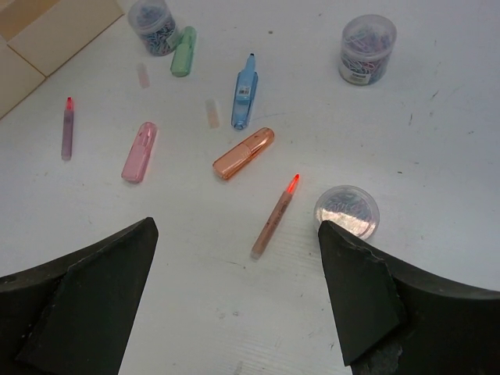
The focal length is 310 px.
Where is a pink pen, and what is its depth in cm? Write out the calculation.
Position in the image: (136, 164)
Edges: (130, 181), (150, 122)
Span in pixels = √((150 - 130)² + (181 - 122)²) = 62 px
True span ≈ 8.5 cm
Distance from the camera = focal length × true span / span in pixels = 310 × 8.5 / 62 = 42.5 cm
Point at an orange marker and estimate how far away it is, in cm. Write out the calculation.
Position in the image: (268, 230)
Edges: (253, 258), (298, 174)
Span in pixels = √((298 - 253)² + (258 - 174)²) = 95 px
True span ≈ 10.8 cm
Distance from the camera = focal length × true span / span in pixels = 310 × 10.8 / 95 = 35.2 cm
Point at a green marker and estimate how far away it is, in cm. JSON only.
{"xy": [183, 58], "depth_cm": 43.3}
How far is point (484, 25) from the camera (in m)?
0.377
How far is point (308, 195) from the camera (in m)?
0.349
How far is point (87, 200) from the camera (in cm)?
40.0
